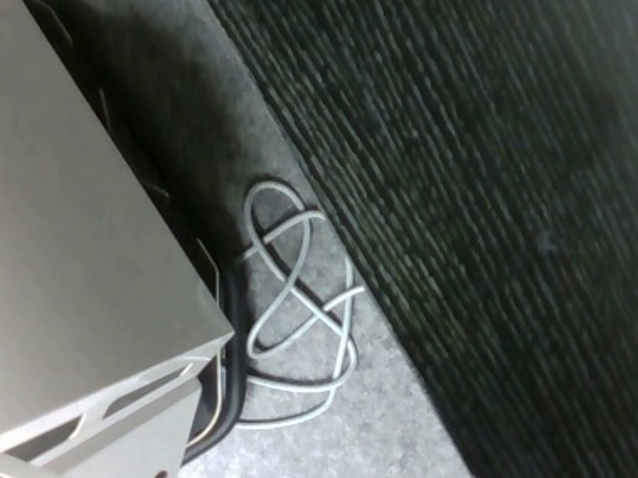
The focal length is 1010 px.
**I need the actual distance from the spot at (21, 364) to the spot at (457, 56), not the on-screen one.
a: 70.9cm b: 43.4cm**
b: 43.4cm

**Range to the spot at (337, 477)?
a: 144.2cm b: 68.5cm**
a: 144.2cm

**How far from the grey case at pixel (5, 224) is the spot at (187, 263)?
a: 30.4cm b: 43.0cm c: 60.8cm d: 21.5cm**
a: 30.4cm

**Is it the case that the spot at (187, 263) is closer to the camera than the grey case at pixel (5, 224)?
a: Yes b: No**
b: No

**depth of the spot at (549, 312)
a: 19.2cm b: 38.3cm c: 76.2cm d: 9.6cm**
b: 38.3cm

